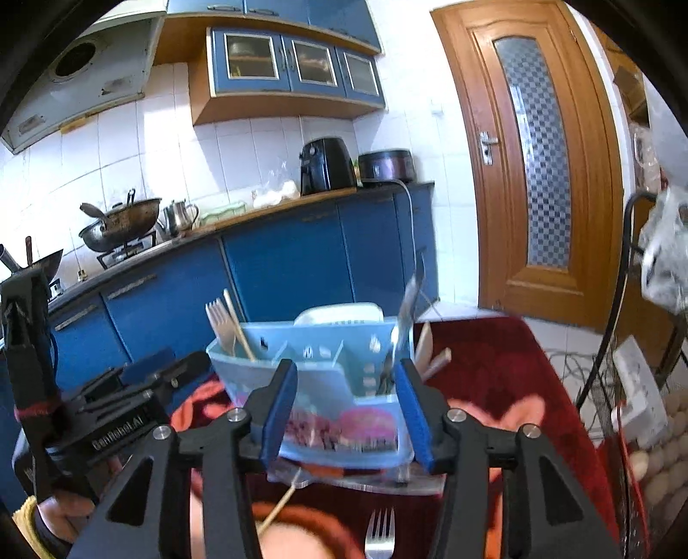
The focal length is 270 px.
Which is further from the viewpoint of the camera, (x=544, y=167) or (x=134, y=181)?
(x=544, y=167)

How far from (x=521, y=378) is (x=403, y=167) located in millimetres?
1290

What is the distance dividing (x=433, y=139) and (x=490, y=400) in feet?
4.850

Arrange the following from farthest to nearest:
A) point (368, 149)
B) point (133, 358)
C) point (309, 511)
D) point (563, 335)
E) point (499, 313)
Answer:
1. point (368, 149)
2. point (499, 313)
3. point (563, 335)
4. point (133, 358)
5. point (309, 511)

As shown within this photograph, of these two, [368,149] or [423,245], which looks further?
[368,149]

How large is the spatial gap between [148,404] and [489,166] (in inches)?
59.45

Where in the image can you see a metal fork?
(381, 533)

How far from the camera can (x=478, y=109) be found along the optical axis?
3.198ft

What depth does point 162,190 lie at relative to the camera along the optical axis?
87.8 cm

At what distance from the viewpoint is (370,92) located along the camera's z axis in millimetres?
1213

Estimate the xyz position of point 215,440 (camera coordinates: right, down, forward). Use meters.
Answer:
(-0.040, 0.043, 0.065)

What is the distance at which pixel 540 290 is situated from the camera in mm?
1154

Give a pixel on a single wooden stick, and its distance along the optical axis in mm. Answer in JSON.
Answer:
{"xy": [280, 503], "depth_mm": 190}

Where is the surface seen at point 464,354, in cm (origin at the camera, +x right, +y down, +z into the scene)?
(18.1, 8.5, 36.4)

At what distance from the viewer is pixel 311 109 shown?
1166 mm

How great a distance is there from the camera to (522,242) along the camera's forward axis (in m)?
1.152

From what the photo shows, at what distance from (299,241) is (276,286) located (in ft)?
0.561

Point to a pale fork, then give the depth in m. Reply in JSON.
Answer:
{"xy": [219, 320], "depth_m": 0.257}

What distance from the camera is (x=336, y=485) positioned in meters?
0.211

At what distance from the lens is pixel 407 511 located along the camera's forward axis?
0.558 ft
